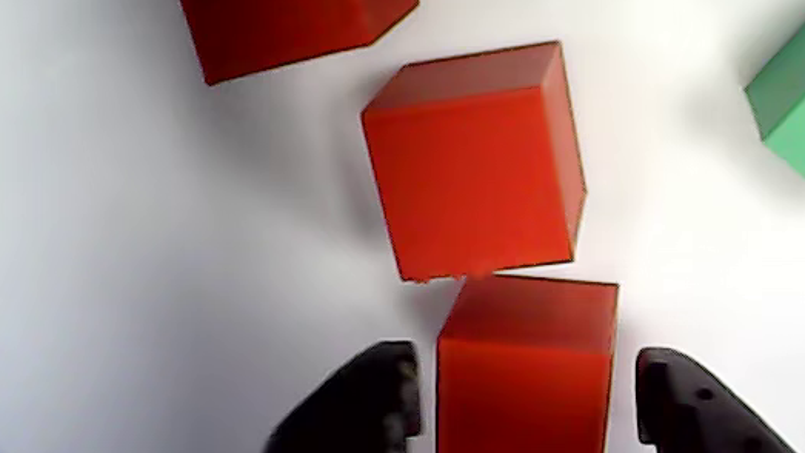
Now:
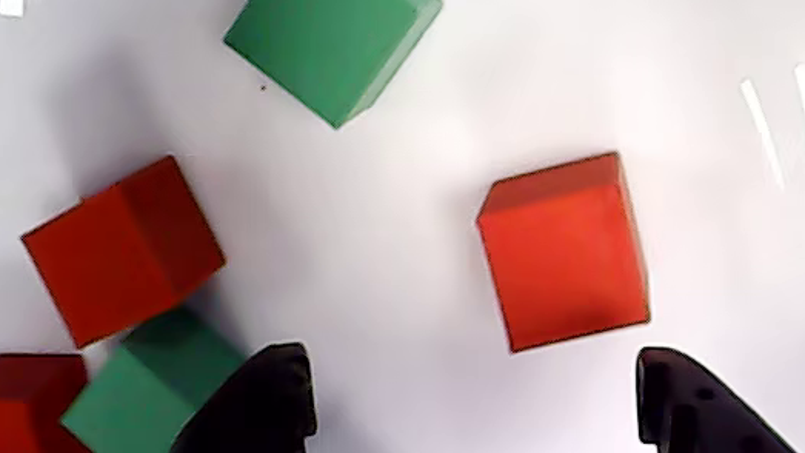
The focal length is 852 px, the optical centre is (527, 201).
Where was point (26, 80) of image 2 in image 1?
out of view
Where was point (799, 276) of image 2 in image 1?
out of view
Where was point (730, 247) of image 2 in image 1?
out of view
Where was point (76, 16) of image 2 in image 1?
out of view
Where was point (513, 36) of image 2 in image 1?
out of view
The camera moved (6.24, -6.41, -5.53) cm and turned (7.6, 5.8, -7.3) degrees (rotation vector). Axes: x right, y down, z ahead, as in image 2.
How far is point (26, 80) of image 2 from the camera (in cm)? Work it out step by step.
Match in image 1: out of view, so can't triangulate
Depth ≈ 14.2 cm
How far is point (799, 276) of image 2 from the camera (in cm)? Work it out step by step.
Match in image 1: out of view, so can't triangulate
Depth ≈ 14.3 cm
